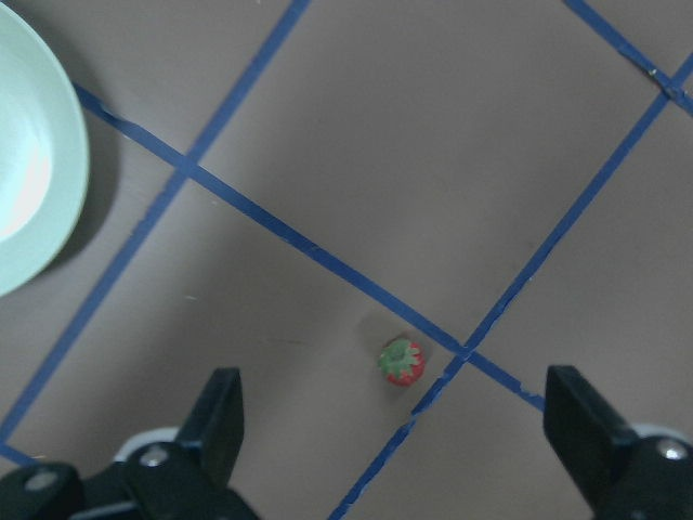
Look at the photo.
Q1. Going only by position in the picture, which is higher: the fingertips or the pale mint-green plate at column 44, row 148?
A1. the pale mint-green plate at column 44, row 148

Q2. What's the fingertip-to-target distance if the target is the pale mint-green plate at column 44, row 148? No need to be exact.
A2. 27 centimeters

